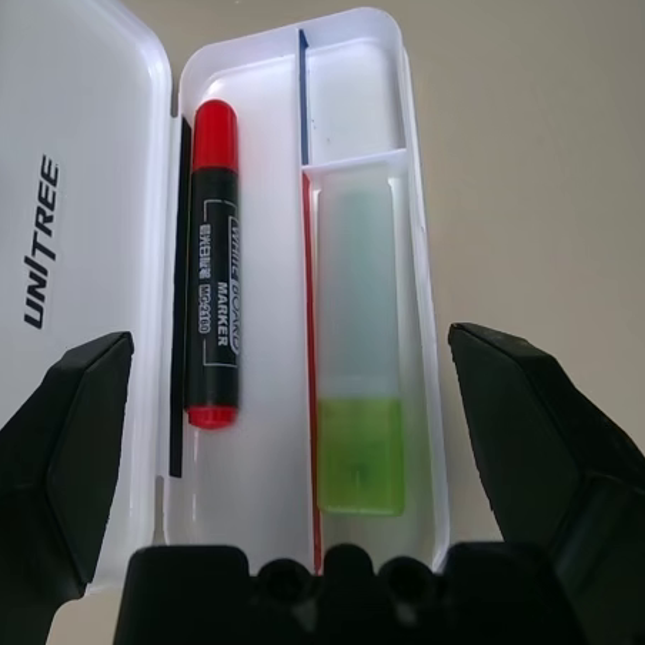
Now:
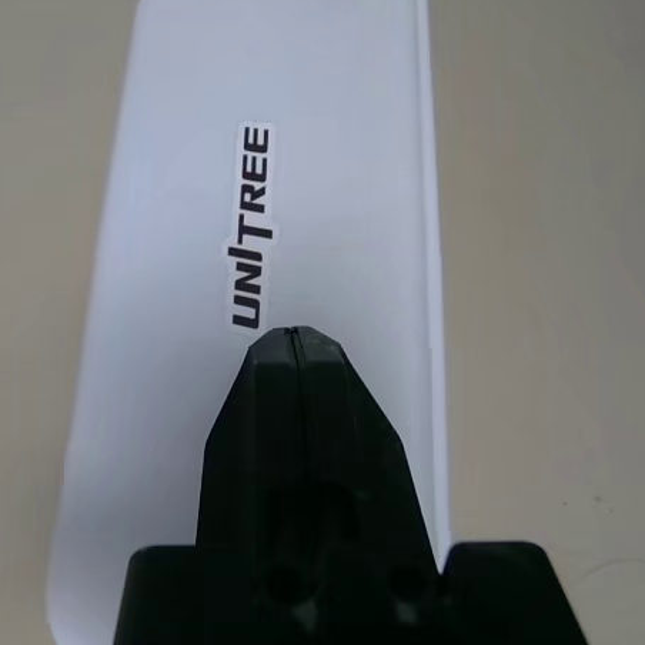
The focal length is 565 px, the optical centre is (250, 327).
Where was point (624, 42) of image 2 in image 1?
[603, 27]
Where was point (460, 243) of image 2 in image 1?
[456, 230]
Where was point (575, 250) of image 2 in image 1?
[559, 226]
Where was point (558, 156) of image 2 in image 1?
[542, 142]
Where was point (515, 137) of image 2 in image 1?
[503, 130]
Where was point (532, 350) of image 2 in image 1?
[522, 318]
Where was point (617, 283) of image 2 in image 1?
[597, 252]
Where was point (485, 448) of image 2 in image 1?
hidden
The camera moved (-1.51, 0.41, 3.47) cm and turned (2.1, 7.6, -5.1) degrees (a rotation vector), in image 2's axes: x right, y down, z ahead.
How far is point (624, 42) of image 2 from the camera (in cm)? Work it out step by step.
Same point in image 1: (603, 27)
Lens distortion: small
Corrected for the turn = (603, 27) rotated by (-2.1, -7.6, 5.1) degrees = (523, 99)
Shift in x = 523 - 624 = -101 px
Pixels from centre = 523 - 250 = 273 px
Depth = (focal length · move right - pixels from centre · move ahead) / shift = (565 · (-1.51) - 273 · 3.47) / (-101) = (-853.15 - 947.31) / (-101) = -1800.46 / (-101) = 17.8 cm
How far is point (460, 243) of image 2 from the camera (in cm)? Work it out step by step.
Same point in image 1: (456, 230)
Lens distortion: small
Corrected for the turn = (456, 230) rotated by (-2.1, -7.6, 5.1) degrees = (380, 269)
Shift in x = 380 - 460 = -80 px
Pixels from centre = 380 - 250 = 130 px
Depth = (focal length · move right - pixels from centre · move ahead) / shift = (565 · (-1.51) - 130 · 3.47) / (-80) = (-853.15 - 451.1) / (-80) = -1304.25 / (-80) = 16.3 cm
